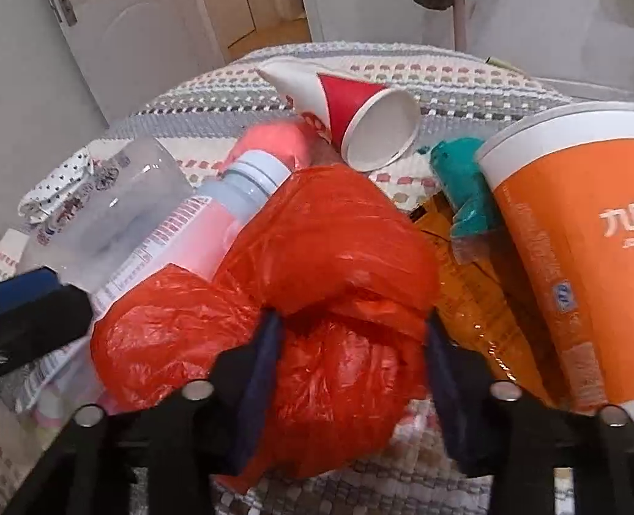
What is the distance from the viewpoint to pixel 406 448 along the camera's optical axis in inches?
4.92

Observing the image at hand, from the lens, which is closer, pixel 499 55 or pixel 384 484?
pixel 384 484

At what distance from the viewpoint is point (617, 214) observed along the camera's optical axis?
89mm

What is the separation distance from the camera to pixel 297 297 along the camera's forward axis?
102mm

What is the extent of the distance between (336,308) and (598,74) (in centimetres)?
191.2

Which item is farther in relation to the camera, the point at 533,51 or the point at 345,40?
the point at 345,40

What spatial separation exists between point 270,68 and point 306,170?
101 mm

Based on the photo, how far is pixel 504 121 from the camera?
0.213 meters

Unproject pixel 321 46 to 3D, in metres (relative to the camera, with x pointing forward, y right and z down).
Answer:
(0.335, 0.001, -0.210)

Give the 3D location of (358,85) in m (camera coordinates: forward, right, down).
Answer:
(0.175, 0.020, -0.086)

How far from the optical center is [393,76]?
0.870 feet

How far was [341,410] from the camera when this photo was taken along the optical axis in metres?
0.096

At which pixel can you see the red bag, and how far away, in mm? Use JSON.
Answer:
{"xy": [330, 296], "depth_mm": 99}

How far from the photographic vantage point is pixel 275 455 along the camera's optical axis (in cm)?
10.0

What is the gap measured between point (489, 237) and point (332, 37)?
1.803 metres

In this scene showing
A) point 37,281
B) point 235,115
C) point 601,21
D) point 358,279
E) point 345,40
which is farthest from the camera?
point 345,40

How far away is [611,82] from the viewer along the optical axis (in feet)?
4.014

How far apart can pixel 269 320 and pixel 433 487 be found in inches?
3.37

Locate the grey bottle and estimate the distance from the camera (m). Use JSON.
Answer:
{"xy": [208, 223], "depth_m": 0.152}
